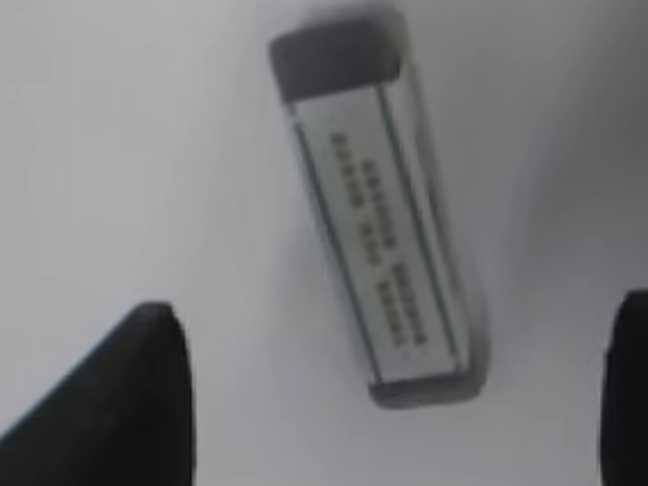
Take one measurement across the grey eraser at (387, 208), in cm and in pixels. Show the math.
Actual span ≈ 1.7 cm
Edges: (319, 227), (441, 194)
Span in pixels = √((441 − 319)² + (227 − 194)²) = 126 px
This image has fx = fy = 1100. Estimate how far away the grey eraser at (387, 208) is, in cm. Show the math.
Depth = focal length × actual span / span in pixels = 1100 × 1.7 / 126 = 14.8 cm
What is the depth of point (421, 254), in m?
0.148
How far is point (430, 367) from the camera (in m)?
0.155
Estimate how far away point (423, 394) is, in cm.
16.1
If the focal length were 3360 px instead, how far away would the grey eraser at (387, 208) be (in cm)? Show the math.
Depth = focal length × actual span / span in pixels = 3360 × 1.7 / 126 = 45.3 cm
